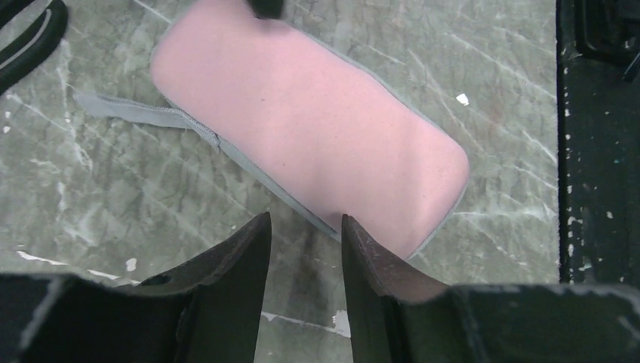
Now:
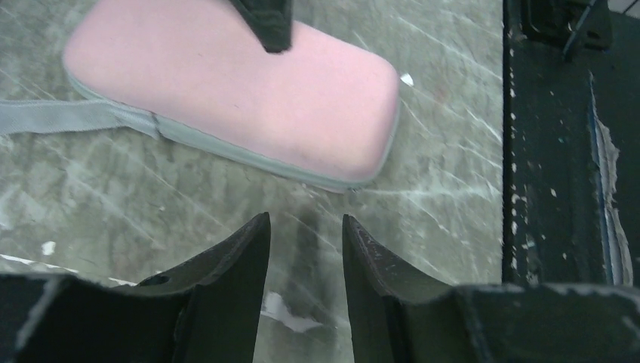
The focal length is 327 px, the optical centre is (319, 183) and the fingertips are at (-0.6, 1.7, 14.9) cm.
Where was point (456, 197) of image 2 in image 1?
[513, 219]
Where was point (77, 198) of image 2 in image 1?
[154, 217]
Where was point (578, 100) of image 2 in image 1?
[633, 120]
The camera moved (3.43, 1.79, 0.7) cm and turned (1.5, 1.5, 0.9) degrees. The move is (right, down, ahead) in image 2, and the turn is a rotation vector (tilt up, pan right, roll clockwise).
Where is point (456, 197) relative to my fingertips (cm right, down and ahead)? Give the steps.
Match in image 1: (513, 219)
Lens distortion: small
Without the rotation = (513, 219) rotated by (-1.5, -1.5, -0.9) degrees = (503, 224)
Disparity in x = 503 - 456 = 47 px
Pixels from centre = 503 - 319 = 184 px
Depth = (focal length * move right - pixels from centre * move ahead) / disparity = (327 * 3.43 - 184 * 0.7) / 47 = (1121.61 - 128.8) / 47 = 992.81 / 47 = 21.1 cm
Right of the camera = (x - centre x) * depth / focal length = (456 - 319) * 21.1 / 327 = 8.8 cm
Down from the camera = (y - centre y) * depth / focal length = (197 - 183) * 21.1 / 327 = 0.9 cm
Offset = (right, down, depth) - fingertips = (8.8, 0.9, 21.1) - (-0.6, 1.7, 14.9) = (9.4, -0.8, 6.2) cm
Between the fingers? no
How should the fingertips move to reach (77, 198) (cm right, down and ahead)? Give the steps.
Match in image 1: (154, 217)
Lens distortion: small
Without the rotation = (154, 217) rotated by (-1.5, -1.5, -0.9) degrees = (143, 229)
Disparity in x = 143 - 77 = 66 px
Pixels from centre = 143 - 319 = -176 px
Depth = (focal length * move right - pixels from centre * move ahead) / disparity = (327 * 3.43 - (-176) * 0.7) / 66 = (1121.61 - (-123.2)) / 66 = 1244.81 / 66 = 18.9 cm
Right of the camera ~ -14.2 cm
Down from the camera ~ 0.9 cm
Offset = (right, down, depth) - fingertips = (-14.2, 0.9, 18.9) - (-0.6, 1.7, 14.9) = (-13.6, -0.8, 4.0) cm
Between the fingers? no
